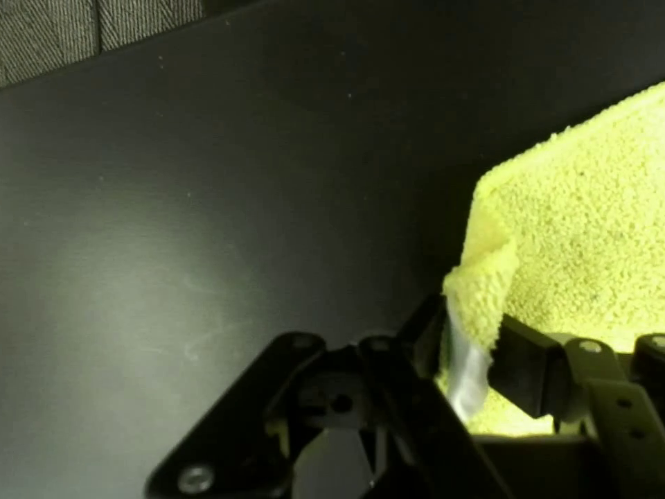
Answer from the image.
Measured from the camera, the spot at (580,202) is 15.9 cm away.
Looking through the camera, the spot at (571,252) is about 16.1 cm away.
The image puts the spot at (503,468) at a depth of 8.7 cm.
